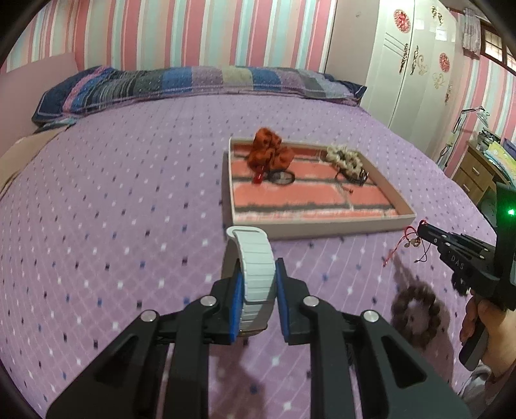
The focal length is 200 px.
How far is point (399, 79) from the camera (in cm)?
100.2
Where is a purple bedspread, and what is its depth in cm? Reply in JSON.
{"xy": [112, 221], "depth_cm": 23.8}
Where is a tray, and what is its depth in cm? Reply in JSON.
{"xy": [316, 205], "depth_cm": 31.5}
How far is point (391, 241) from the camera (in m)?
0.272
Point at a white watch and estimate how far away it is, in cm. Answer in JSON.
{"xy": [248, 245], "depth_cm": 11.2}
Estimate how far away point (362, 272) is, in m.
0.224
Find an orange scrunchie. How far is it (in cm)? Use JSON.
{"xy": [267, 153], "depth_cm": 34.9}
